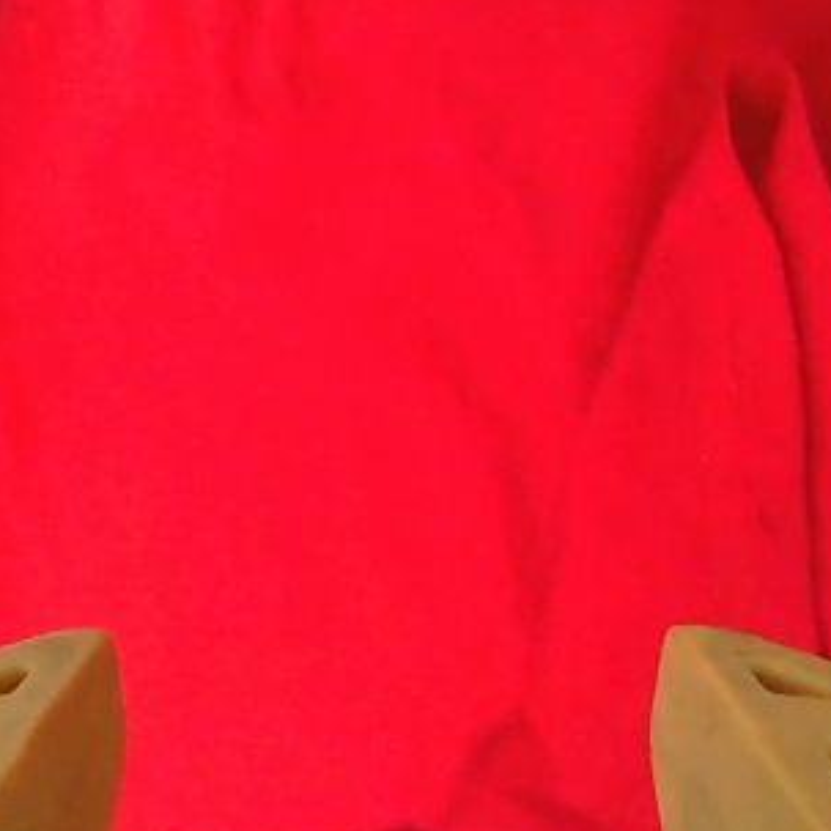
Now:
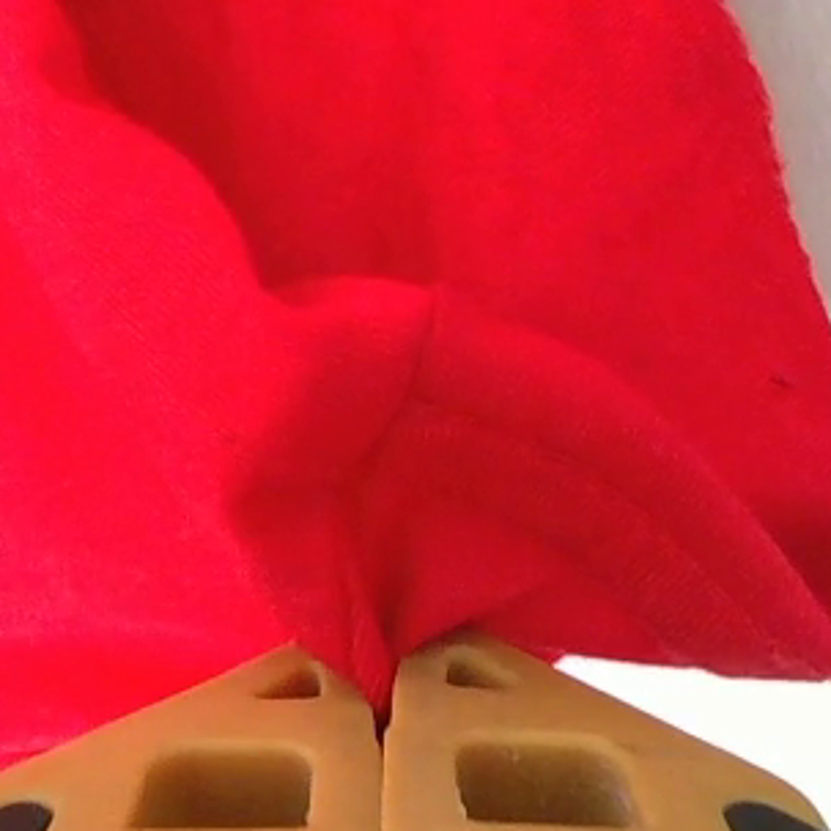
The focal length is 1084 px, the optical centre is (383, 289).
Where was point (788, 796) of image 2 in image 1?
on the gripper
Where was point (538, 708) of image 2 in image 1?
on the gripper
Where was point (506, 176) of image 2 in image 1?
out of view
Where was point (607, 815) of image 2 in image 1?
on the gripper
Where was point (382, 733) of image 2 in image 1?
on the gripper
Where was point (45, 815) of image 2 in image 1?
on the gripper
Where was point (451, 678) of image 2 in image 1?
on the gripper
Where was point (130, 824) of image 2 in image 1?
on the gripper
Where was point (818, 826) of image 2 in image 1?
on the gripper
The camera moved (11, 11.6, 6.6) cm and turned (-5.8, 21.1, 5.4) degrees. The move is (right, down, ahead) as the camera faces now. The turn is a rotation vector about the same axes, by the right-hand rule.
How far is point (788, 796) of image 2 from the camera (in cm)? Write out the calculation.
In image 1: it moves with the camera, so can't triangulate
Depth by eye: about 6.5 cm
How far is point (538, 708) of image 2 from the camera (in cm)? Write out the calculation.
In image 1: it moves with the camera, so can't triangulate
Depth by eye: about 7.5 cm
